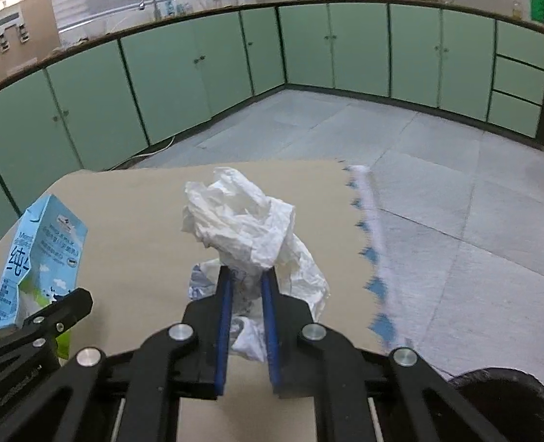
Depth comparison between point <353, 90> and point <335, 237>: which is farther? point <353, 90>
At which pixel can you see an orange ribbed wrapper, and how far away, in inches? not in this picture
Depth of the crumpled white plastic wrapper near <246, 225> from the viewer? 4.6 inches
